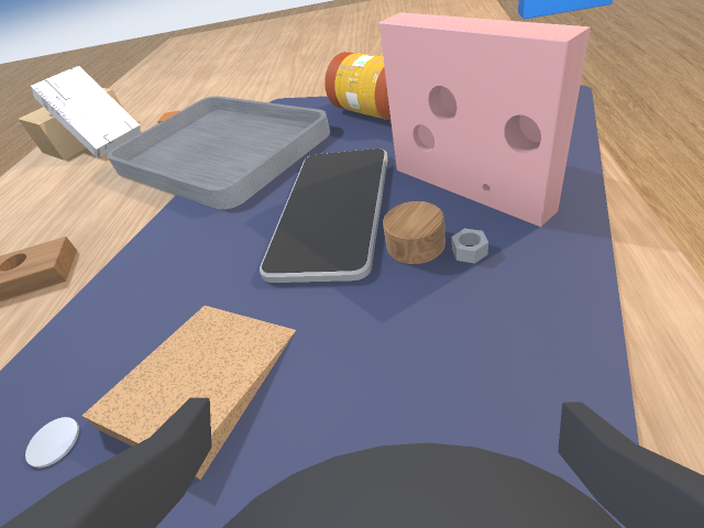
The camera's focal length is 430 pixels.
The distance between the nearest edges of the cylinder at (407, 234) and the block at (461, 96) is 4.1 cm.
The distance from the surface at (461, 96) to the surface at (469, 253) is 9.6 cm.
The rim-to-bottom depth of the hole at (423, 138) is 0.5 cm.
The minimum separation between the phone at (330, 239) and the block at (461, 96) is 0.9 cm.
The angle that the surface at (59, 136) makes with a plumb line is 0 deg.
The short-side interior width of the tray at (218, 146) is 13.7 cm.
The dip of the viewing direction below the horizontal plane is 42 deg.
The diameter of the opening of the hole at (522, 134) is 2.3 cm.
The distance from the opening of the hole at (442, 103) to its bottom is 1.2 cm.
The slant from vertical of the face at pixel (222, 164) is 90 deg.
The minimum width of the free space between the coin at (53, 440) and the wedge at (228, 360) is 1.0 cm.
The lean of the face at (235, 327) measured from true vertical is 80 deg.
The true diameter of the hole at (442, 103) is 2.3 cm.
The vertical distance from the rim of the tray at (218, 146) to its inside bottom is 1.4 cm.
